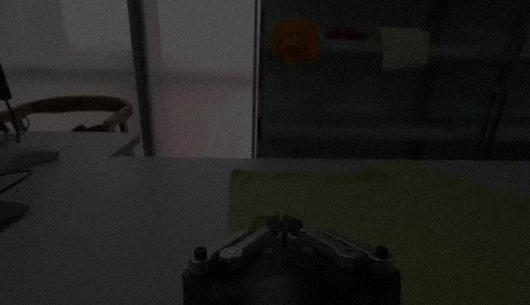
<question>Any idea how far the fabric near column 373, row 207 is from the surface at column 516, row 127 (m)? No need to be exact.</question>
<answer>approximately 1.41 m</answer>
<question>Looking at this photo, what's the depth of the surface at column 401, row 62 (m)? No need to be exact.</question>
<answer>approximately 1.10 m</answer>
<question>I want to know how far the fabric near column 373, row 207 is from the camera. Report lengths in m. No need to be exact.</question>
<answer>approximately 0.44 m</answer>
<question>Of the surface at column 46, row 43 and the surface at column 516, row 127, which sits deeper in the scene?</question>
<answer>the surface at column 46, row 43</answer>
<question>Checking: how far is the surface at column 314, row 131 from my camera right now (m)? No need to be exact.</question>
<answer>approximately 1.16 m</answer>
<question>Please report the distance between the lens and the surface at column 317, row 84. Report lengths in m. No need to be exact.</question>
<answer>approximately 1.47 m</answer>
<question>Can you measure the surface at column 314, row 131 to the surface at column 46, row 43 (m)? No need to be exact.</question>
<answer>approximately 1.63 m</answer>
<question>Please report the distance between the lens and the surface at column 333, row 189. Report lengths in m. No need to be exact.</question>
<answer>approximately 0.50 m</answer>
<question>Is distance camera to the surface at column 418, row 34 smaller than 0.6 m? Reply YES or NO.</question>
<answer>NO</answer>
